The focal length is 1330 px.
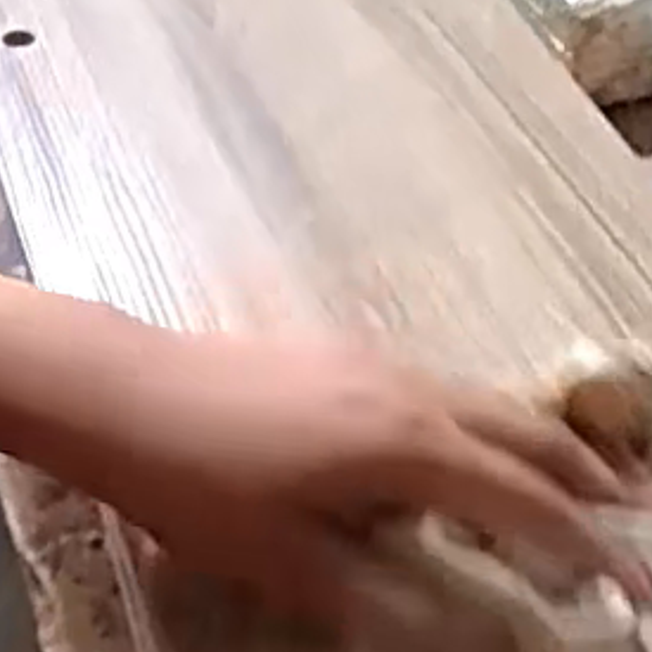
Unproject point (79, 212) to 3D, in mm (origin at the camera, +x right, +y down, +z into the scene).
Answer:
(-98, -46, 540)

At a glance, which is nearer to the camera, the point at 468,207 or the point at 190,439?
the point at 190,439

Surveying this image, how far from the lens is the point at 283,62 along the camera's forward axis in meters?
0.621

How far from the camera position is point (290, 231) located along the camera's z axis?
535 mm

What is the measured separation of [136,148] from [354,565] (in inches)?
10.30

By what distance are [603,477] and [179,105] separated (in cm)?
28.6

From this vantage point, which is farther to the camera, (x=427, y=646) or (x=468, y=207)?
(x=468, y=207)

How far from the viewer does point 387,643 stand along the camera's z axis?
0.376 meters

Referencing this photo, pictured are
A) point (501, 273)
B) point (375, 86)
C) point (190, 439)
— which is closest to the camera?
point (190, 439)

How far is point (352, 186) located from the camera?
1.810 ft

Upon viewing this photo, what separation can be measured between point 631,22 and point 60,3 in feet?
1.563

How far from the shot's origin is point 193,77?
2.011 feet

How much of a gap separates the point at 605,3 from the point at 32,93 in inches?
20.10

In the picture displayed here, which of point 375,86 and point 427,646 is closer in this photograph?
point 427,646

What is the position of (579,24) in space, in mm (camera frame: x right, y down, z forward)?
(186, -221, 954)

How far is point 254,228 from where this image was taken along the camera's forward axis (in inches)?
21.09

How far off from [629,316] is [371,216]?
0.112 meters

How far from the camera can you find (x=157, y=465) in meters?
0.373

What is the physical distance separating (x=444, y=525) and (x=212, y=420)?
70mm

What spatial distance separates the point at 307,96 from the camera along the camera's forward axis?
603 millimetres

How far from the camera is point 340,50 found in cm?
63.4

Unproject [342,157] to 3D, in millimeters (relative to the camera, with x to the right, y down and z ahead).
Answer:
(7, -72, 568)

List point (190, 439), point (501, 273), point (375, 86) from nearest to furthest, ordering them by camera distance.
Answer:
point (190, 439), point (501, 273), point (375, 86)
